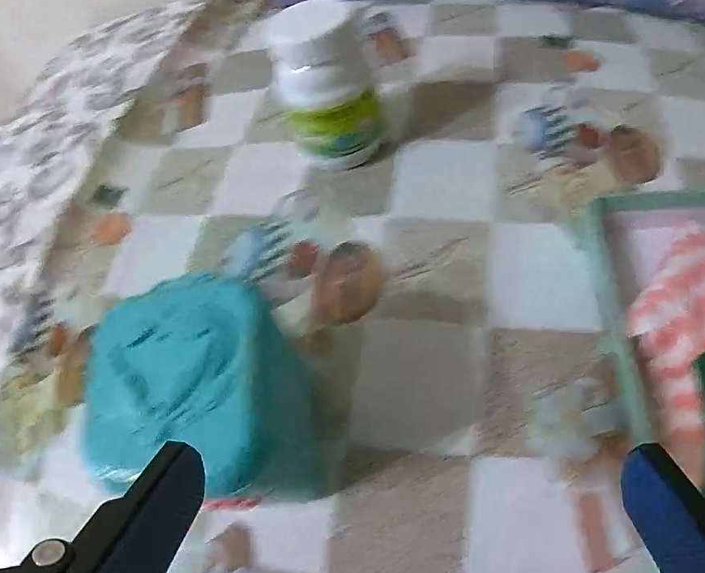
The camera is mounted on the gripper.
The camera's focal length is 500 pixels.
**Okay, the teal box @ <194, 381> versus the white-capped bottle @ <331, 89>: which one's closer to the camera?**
the teal box

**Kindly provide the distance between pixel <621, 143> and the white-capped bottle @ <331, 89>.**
0.188 meters

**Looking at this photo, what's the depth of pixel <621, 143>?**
0.282 meters

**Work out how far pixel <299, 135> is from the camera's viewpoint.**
0.299 meters

